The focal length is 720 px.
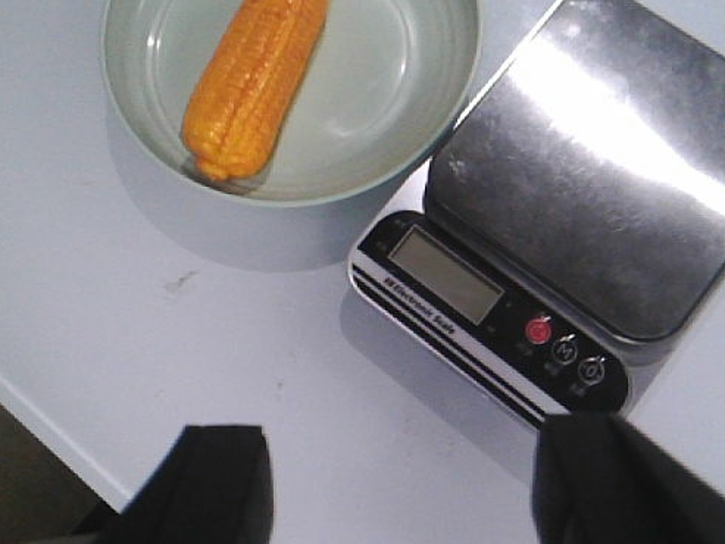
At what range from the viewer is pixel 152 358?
1.197 ft

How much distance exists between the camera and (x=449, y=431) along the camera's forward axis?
13.57 inches

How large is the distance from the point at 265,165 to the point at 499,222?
0.128 meters

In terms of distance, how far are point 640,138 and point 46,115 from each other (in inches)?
12.28

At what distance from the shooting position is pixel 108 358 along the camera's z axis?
1.203ft

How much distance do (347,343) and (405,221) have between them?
2.64 inches

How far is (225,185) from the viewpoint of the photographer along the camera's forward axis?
37.3 cm

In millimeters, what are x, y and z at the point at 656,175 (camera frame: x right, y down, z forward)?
(136, -44, 331)

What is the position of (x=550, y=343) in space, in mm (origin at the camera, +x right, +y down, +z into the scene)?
(86, 33, 328)

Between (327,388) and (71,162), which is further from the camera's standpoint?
(71,162)

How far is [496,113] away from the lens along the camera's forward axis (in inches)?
13.59

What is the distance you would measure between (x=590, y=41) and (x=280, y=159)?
0.166 metres

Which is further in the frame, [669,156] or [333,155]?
[333,155]

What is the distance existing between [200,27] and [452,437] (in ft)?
0.848

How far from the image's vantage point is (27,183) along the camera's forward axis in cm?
39.6

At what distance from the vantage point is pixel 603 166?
334 millimetres

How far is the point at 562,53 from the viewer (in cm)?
35.1

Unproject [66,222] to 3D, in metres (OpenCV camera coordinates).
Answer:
(-0.155, -0.026, 0.388)

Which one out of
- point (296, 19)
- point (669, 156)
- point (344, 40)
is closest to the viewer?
point (669, 156)

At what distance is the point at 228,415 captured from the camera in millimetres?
355

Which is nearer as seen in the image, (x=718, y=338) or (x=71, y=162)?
(x=718, y=338)

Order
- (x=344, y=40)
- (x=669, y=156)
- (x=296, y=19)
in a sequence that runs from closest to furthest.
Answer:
(x=669, y=156) → (x=296, y=19) → (x=344, y=40)

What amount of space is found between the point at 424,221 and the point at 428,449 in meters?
0.109
